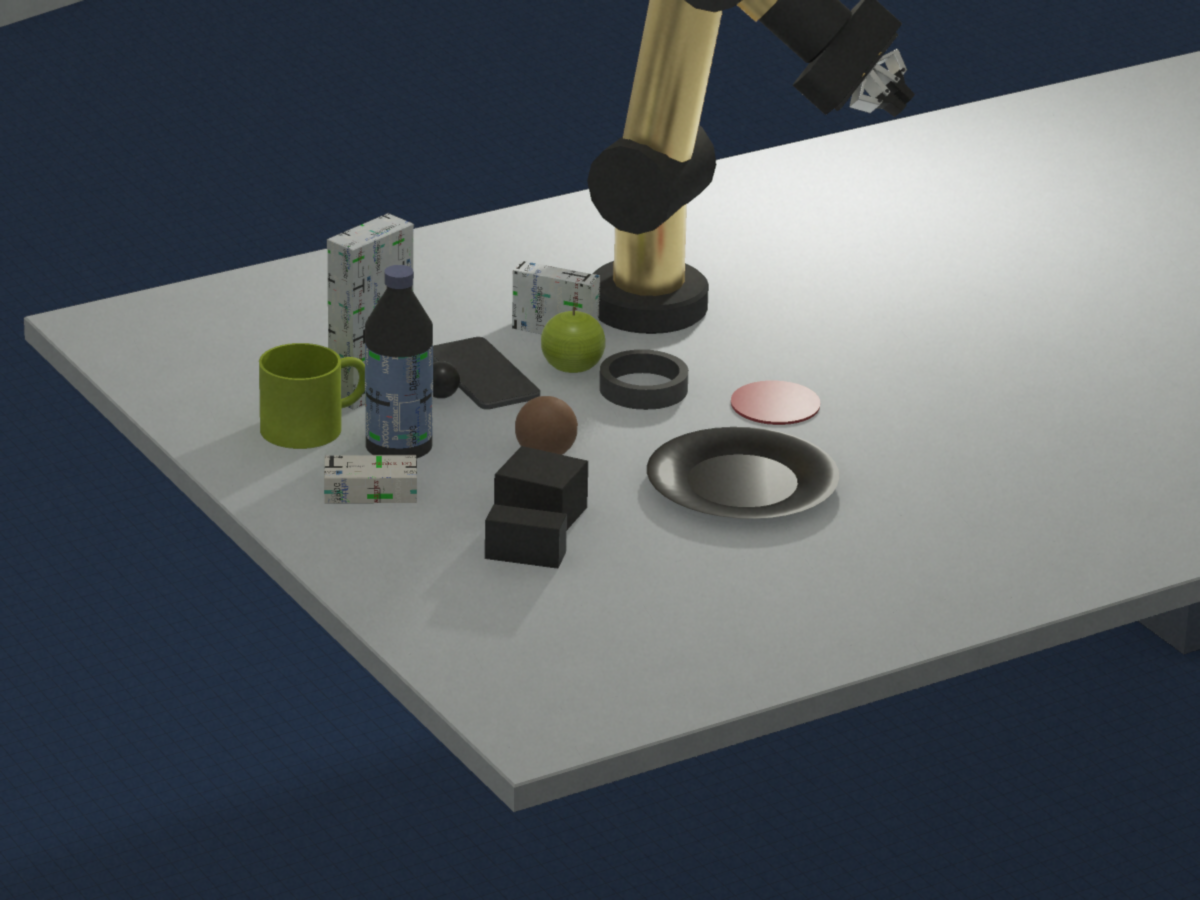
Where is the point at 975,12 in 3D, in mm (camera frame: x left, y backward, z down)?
(-731, -7825, -852)

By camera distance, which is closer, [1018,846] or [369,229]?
[369,229]

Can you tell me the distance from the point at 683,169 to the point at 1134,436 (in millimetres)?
570

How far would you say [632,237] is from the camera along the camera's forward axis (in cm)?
441.3

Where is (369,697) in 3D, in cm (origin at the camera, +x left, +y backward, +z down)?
(31.8, -553.6, 34.1)

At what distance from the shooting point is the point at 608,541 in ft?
13.193

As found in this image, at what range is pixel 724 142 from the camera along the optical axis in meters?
7.241

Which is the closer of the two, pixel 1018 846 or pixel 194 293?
pixel 194 293

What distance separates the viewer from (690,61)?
429.8 cm

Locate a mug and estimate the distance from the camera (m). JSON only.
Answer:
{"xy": [303, 394], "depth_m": 4.149}

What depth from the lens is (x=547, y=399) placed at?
4147 millimetres

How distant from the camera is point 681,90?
4315mm

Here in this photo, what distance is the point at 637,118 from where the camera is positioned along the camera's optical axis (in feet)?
14.269

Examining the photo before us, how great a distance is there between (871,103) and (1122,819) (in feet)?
4.790

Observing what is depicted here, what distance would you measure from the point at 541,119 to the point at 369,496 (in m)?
3.305

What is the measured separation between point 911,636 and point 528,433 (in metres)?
0.499

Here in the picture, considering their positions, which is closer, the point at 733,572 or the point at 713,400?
the point at 733,572

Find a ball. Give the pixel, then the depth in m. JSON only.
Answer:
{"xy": [546, 425], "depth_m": 4.130}

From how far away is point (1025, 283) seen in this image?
4.572 metres
